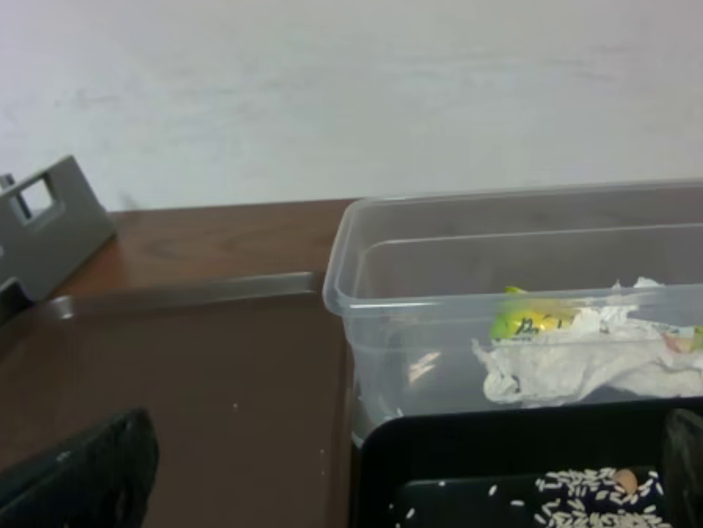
What's the camera's distance to the spot at (488, 126)? Use a full sentence.
Answer: The distance from the camera to the spot at (488, 126) is 22.3 inches.
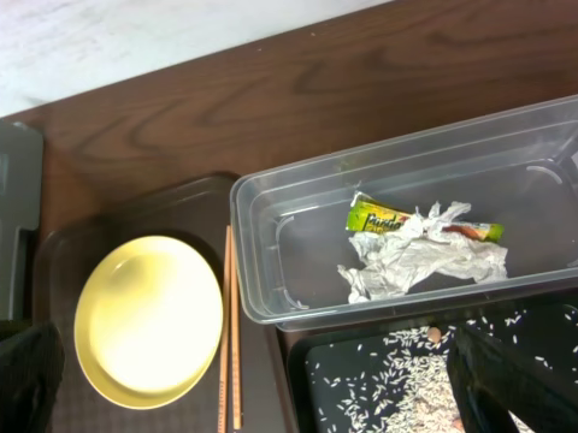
What's the camera's distance to the spot at (99, 66)? Use a full sentence.
Answer: The distance from the camera to the spot at (99, 66) is 21.0 inches.
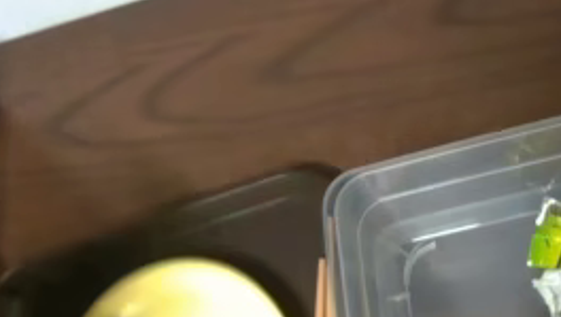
What's the camera's distance to the spot at (489, 301)? Use a full sentence.
Answer: The distance from the camera to the spot at (489, 301) is 15.6 inches.
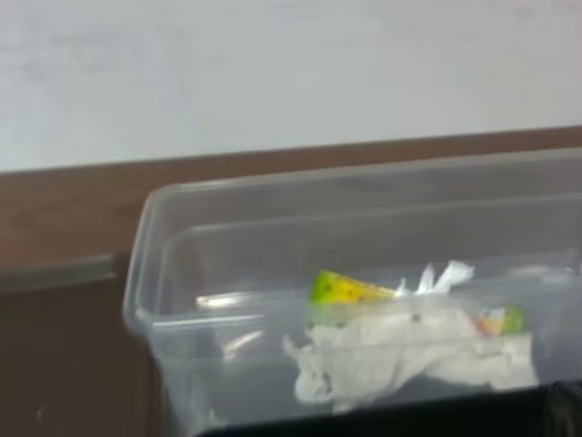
What's the camera's distance to the spot at (156, 245)? Use a full sentence.
Answer: The distance from the camera to the spot at (156, 245) is 12.9 inches.
